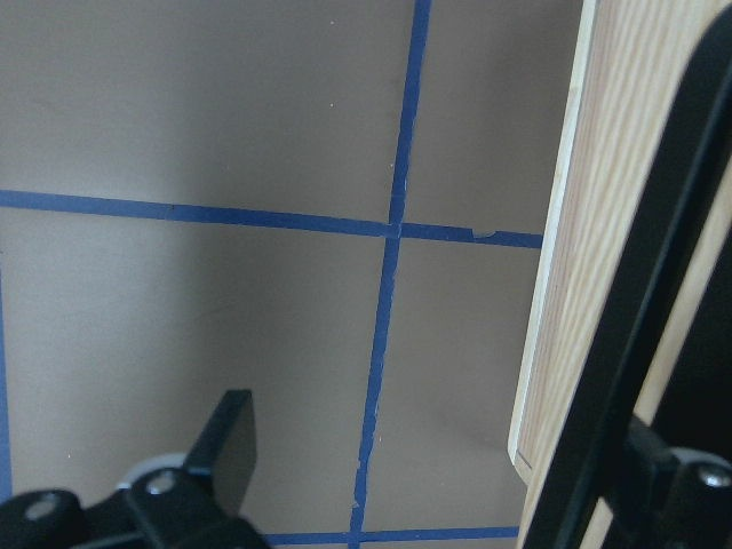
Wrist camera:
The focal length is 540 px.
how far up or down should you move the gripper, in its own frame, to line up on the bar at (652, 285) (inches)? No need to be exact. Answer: Up by 2 inches
